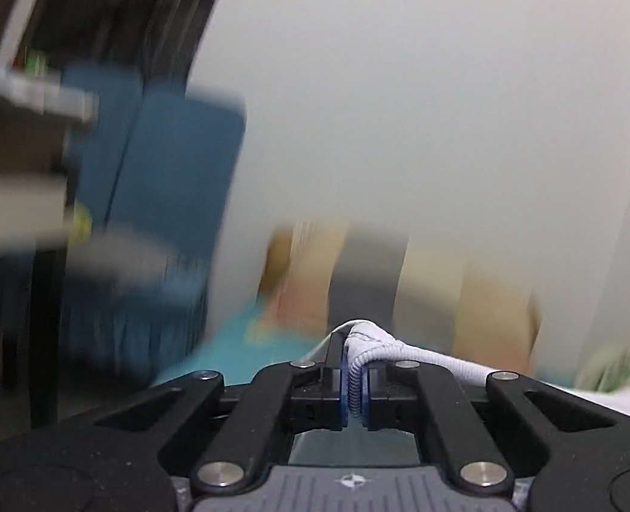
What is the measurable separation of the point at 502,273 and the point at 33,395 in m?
1.31

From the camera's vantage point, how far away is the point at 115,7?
1.41 metres

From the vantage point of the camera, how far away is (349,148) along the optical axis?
1.33 m

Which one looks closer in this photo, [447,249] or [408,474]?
[408,474]

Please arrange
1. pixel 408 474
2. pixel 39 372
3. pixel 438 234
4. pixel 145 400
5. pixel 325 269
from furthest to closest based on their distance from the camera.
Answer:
pixel 438 234 > pixel 325 269 > pixel 39 372 > pixel 145 400 > pixel 408 474

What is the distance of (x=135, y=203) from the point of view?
4.289 ft

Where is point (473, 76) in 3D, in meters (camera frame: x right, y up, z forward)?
(0.486, 0.559, 1.263)

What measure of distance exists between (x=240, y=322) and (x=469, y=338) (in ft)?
1.87

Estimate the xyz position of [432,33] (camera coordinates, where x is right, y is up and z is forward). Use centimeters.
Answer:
(36.1, 70.0, 125.9)

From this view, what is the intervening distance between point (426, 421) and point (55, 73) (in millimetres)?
1861

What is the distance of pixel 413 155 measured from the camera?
4.307 ft

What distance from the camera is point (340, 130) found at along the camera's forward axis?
132.9 cm

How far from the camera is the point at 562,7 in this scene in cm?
119.1

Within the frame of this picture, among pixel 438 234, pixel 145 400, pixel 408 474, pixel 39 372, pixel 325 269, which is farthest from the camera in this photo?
pixel 438 234

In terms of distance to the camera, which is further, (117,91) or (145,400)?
(117,91)

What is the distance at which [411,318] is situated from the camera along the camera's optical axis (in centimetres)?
109.5

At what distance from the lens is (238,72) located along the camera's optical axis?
4.414ft

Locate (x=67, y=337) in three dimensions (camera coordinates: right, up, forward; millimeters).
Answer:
(-621, -205, 989)

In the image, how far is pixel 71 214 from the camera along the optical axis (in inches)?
28.13

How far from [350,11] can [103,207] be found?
3.231ft

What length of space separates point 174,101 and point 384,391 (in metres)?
1.38

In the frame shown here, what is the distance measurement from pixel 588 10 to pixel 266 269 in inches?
55.02
